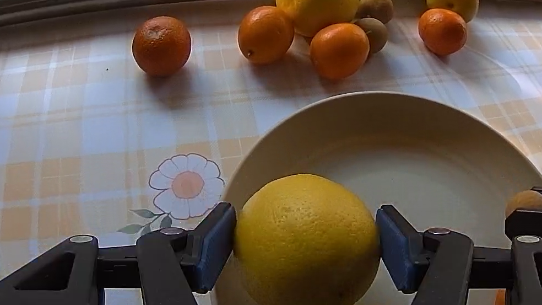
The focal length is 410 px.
<question>Horizontally in the photo, is the path from the large yellow citrus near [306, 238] to the round cream ceramic plate near [413, 154] to the right or to the left?</question>
<answer>Right</answer>
<question>Benchmarked against the large yellow citrus, is the round cream ceramic plate near [413, 154] farther or closer from the viewer's standpoint?</question>
<answer>Farther</answer>
<question>Measured from the camera's view, what's the offset of the small orange near [340, 46] from the round cream ceramic plate near [413, 154] in left/right, up/down and forward/back?</question>
<answer>Left 43 millimetres, up 67 millimetres and forward 16 millimetres</answer>
<question>Considering only width, is the small orange near [340, 46] too wide to pass between fingers opened to 90 millimetres?</question>
<answer>Nope</answer>
<question>in the picture, is the small orange near [340, 46] down or up relative to the large yellow citrus?</question>
<answer>Up</answer>
